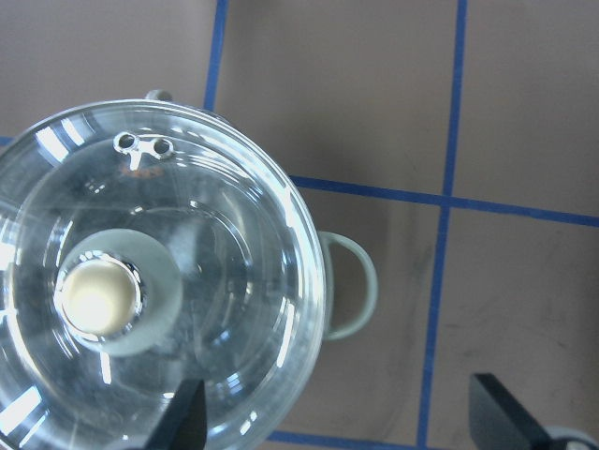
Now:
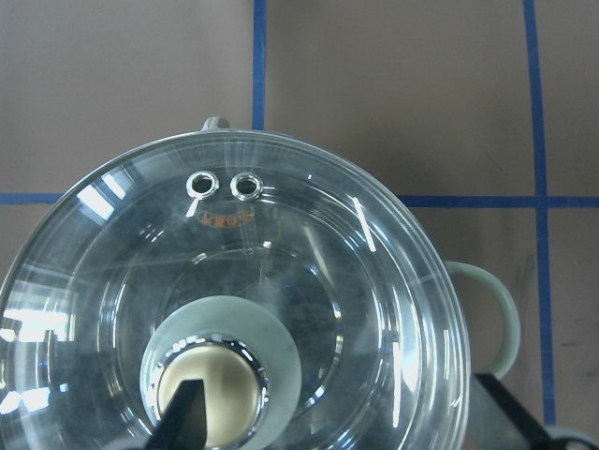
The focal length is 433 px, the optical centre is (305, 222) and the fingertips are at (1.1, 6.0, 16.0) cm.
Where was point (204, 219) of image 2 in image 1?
[124, 169]
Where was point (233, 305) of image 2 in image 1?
[136, 237]
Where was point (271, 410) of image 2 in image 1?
[152, 320]
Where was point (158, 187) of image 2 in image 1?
[100, 140]
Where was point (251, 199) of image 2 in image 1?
[164, 158]
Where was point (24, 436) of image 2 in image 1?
out of view
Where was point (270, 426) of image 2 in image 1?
[148, 333]
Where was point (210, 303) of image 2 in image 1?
[118, 233]
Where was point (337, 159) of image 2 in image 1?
[239, 134]
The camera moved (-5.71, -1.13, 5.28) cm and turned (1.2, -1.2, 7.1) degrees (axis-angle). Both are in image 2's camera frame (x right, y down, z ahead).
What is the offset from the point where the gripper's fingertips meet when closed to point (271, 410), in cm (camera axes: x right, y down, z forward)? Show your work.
In image 1: (152, 320)
Lens distortion: small
With the camera's turn undone = (152, 320) rotated by (-1.2, 1.2, -7.1) degrees = (175, 346)
Parallax in x = 175 - 271 = -96 px
Pixels from centre = 175 - 305 = -130 px
Depth = (focal length * move right - pixels from centre * move ahead) / parallax = (433 * (-5.71) - (-130) * 5.28) / (-96) = (-2472.43 - (-686.4)) / (-96) = -1786.03 / (-96) = 18.6 cm
Right of the camera = (x - centre x) * depth / focal length = (271 - 305) * 18.6 / 433 = -1.5 cm
Down from the camera = (y - centre y) * depth / focal length = (410 - 222) * 18.6 / 433 = 8.1 cm
Offset = (right, down, depth) - fingertips = (-1.5, 8.1, 18.6) - (1.1, 6.0, 16.0) = (-2.6, 2.1, 2.6) cm
Is that point where the fingertips would close? no
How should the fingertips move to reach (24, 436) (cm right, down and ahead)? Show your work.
In image 1: out of view, so can't triangulate
Depth ≈ 21.2 cm
Right of the camera ≈ -13.9 cm
Down from the camera ≈ 10.6 cm
Offset = (right, down, depth) - fingertips = (-13.9, 10.6, 21.2) - (1.1, 6.0, 16.0) = (-15.0, 4.6, 5.2) cm
Is that point where the fingertips would close? no
